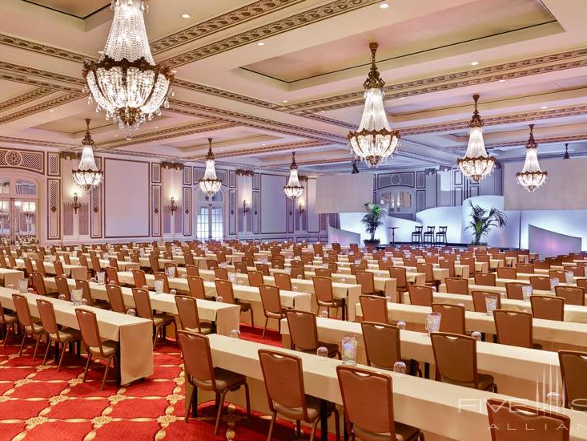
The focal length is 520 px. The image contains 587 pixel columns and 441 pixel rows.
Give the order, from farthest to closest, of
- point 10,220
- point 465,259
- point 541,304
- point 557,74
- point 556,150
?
point 556,150, point 10,220, point 465,259, point 557,74, point 541,304

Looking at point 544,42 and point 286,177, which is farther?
point 286,177

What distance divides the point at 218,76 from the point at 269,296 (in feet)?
14.9

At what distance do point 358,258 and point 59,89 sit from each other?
8.21 meters

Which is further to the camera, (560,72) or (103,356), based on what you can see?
(560,72)

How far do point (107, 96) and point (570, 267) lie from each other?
9560mm

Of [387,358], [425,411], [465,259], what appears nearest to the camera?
[425,411]

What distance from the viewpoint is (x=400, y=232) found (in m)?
26.4

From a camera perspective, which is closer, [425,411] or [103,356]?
[425,411]

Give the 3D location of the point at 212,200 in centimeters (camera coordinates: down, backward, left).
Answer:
(-93, -2451, 385)

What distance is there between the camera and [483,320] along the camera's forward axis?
5748 mm

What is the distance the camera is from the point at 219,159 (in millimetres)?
23279

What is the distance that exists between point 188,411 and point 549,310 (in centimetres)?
427

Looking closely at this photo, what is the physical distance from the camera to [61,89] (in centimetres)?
1026

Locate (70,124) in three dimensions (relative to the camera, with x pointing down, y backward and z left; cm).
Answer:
(-297, -1591, 692)

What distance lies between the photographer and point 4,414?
4.49m

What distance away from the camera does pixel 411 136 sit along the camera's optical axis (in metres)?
16.8

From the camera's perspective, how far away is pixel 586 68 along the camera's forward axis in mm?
9256

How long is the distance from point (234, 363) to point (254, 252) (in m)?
11.9

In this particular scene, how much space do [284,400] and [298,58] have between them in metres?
7.41

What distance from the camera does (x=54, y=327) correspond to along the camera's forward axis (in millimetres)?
5842

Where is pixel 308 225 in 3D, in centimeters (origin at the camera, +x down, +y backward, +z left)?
(30, -2981, -86)

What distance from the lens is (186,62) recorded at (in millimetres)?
8578
